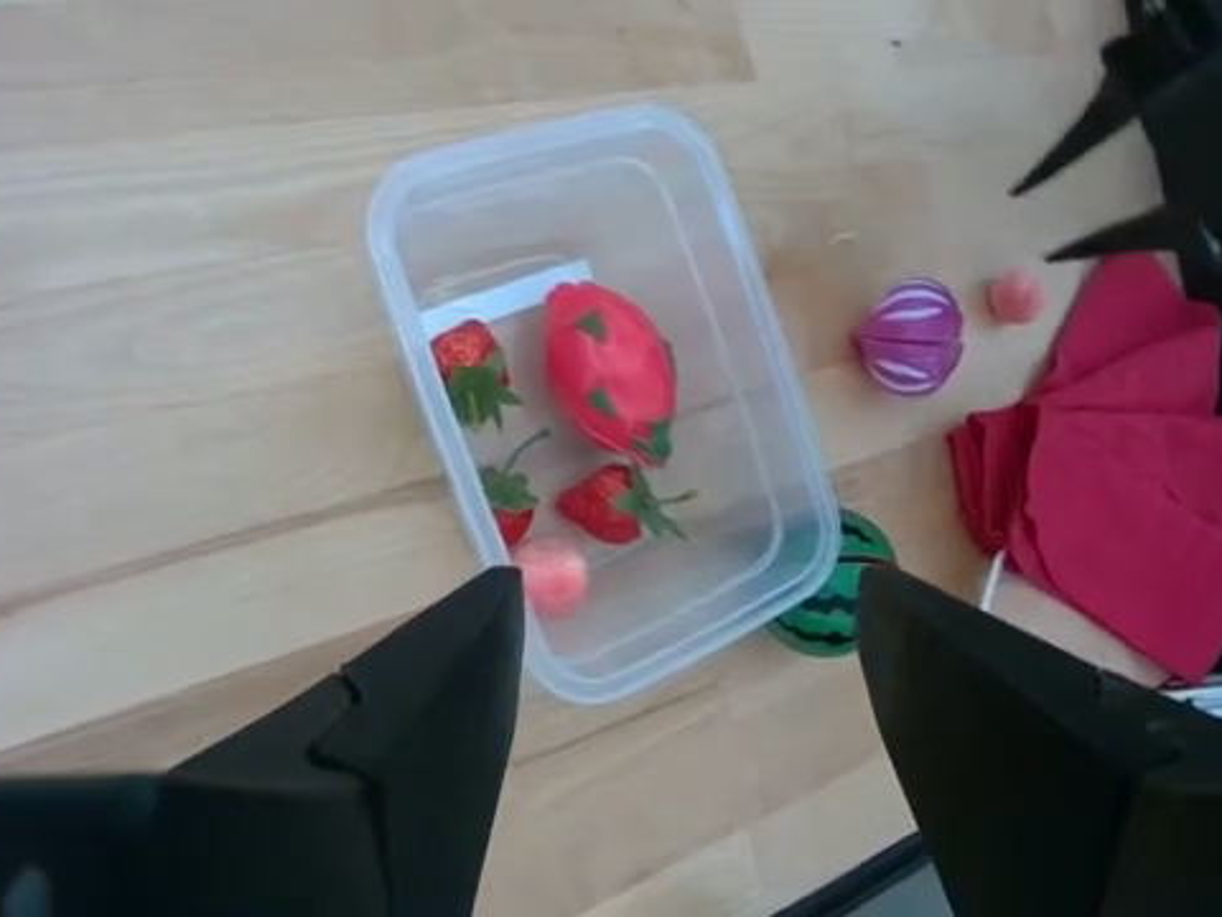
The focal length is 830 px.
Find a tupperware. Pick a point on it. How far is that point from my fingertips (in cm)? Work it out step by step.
Where the fingertips would meet: at (699, 610), depth ≈ 11.0 cm
Tupperware: at (403, 217), depth ≈ 23.9 cm
Forward = object depth − fingertip depth = 23.9 − 11.0 = 12.9 cm
Right of the fingertips ≈ -7.4 cm
Down from the fingertips ≈ -9.1 cm
Distance = √(forward² + right² + down²) = √(12.9² + (-7.4)² + (-9.1)²) = 17.4 cm
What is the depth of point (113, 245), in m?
0.28
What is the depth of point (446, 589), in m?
0.32
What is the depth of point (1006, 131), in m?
0.45
